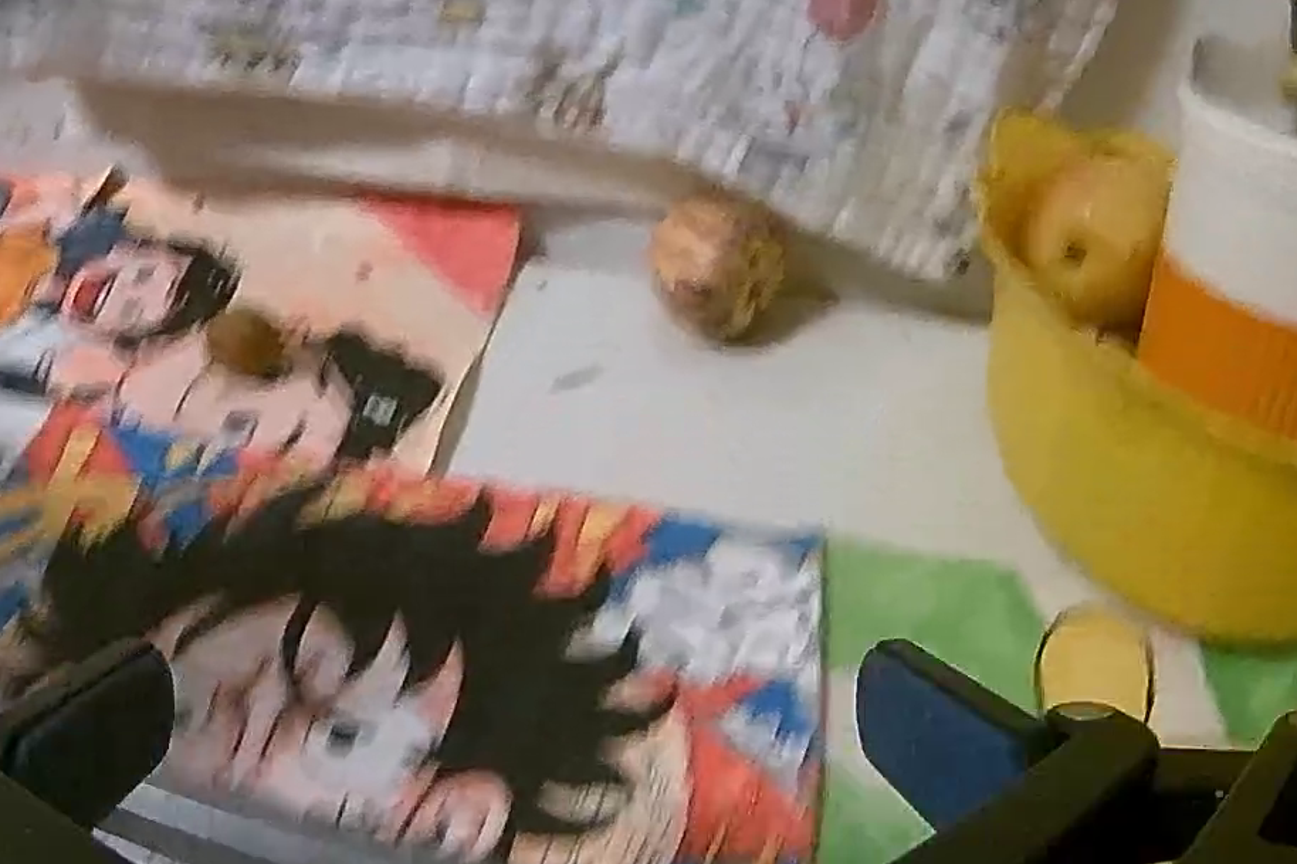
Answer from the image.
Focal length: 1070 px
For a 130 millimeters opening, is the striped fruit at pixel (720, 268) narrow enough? Yep
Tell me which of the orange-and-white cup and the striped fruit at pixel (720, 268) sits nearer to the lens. The orange-and-white cup
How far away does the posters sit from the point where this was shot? Approximately 291 millimeters
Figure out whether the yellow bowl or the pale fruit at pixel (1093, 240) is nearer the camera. The yellow bowl
